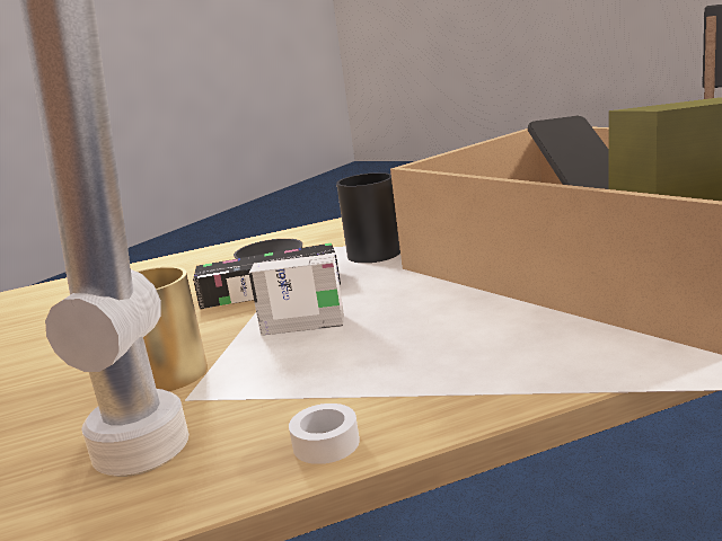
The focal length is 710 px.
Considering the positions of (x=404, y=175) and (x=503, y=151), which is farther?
(x=503, y=151)

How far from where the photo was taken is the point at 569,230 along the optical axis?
62.7cm

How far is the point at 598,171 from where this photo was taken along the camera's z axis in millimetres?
718

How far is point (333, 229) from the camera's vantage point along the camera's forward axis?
3.411 ft

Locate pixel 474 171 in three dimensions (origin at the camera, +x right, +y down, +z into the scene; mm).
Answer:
(139, -121, 868)

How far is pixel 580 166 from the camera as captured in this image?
72.3cm

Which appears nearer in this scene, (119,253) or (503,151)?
(119,253)

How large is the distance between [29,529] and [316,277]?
1.062 ft

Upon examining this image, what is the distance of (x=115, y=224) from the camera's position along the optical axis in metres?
0.46

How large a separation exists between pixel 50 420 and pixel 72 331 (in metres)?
0.17

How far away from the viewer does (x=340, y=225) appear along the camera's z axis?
1052 mm

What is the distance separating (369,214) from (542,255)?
9.94 inches

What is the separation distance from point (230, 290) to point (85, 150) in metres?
0.37

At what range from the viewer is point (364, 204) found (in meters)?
0.84

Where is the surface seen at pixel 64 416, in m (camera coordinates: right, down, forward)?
(-0.250, 0.123, 0.597)

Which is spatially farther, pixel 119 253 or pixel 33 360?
pixel 33 360

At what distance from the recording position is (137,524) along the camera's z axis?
446 mm
